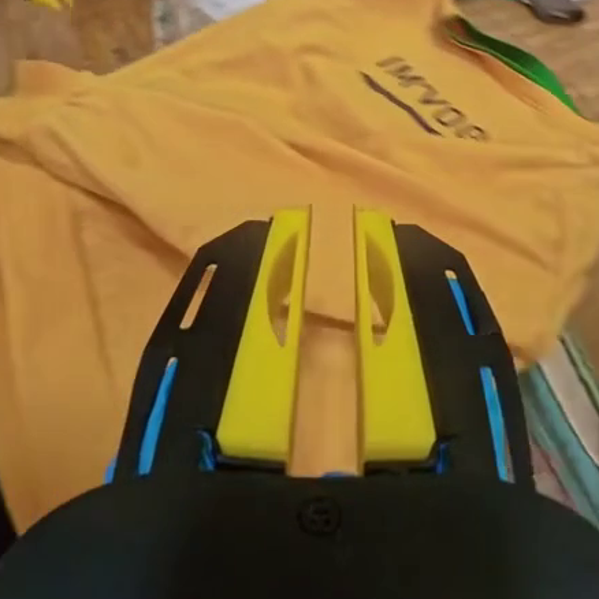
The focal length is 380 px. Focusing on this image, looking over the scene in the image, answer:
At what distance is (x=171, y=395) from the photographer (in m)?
0.072

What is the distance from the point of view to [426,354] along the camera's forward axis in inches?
3.02

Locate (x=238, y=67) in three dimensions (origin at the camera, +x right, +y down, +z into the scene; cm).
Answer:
(-6.9, -24.7, 36.3)

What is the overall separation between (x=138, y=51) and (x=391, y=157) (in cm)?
144.9

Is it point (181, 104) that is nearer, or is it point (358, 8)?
point (181, 104)

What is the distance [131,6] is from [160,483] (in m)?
2.051

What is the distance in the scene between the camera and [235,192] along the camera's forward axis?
303mm

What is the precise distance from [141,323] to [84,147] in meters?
0.151

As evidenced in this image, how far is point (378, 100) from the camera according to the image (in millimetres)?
360

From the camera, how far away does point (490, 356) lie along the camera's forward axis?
0.075 m

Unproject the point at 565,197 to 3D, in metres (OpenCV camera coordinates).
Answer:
(0.272, -0.091, 0.327)

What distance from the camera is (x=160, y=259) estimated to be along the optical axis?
28.0 centimetres

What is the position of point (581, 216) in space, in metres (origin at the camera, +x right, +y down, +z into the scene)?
(0.286, -0.070, 0.321)

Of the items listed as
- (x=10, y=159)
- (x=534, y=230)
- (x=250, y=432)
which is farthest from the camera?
(x=534, y=230)

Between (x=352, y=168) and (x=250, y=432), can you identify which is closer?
(x=250, y=432)

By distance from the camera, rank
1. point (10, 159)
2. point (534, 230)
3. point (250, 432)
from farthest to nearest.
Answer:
point (534, 230) > point (10, 159) > point (250, 432)

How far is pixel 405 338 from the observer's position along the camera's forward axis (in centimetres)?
8.0

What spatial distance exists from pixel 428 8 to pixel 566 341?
0.440 m

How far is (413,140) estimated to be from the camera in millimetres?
339

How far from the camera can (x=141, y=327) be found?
262mm

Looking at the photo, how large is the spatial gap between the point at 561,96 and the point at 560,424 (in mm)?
379
